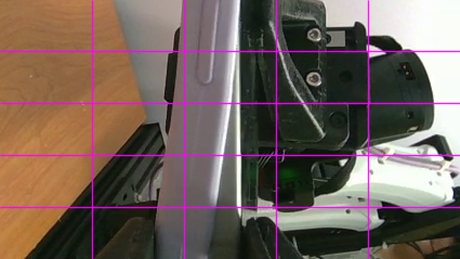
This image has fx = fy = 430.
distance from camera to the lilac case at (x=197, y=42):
9 cm
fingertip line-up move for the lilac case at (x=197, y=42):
left 0 cm, up 4 cm
